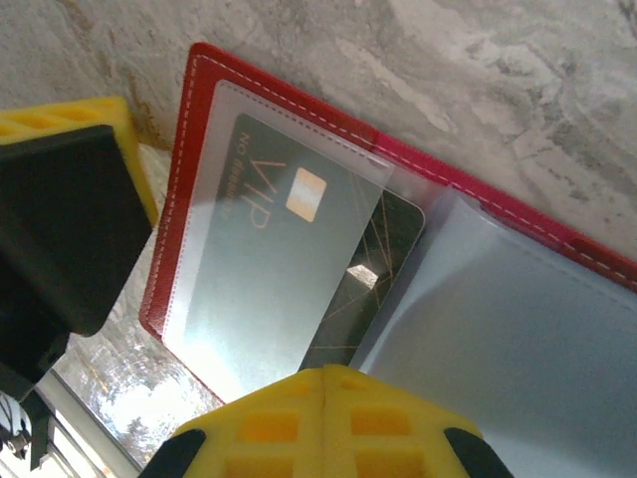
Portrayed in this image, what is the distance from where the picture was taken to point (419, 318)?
90 mm

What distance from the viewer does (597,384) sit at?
7.5 centimetres

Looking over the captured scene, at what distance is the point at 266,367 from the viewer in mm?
123

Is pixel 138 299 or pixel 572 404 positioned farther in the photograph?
pixel 138 299

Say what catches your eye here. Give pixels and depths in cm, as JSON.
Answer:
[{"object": "card holder", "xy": [190, 128], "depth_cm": 11.3}]

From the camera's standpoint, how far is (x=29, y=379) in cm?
9.9

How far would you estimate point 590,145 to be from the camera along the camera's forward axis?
6.9 centimetres

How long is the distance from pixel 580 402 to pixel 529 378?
0.033 ft

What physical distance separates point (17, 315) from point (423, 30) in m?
0.114

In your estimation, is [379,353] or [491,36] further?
[379,353]

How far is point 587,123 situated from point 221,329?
0.113 m

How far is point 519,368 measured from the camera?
0.266 feet

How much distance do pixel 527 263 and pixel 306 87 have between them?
64 millimetres

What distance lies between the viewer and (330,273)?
102 mm

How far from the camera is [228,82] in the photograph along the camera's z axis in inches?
4.06

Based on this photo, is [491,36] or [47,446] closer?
[491,36]

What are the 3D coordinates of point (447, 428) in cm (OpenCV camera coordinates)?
(2.1, 3.1, 6.3)

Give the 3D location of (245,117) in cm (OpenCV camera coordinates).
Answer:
(-2.0, -3.3, 10.3)
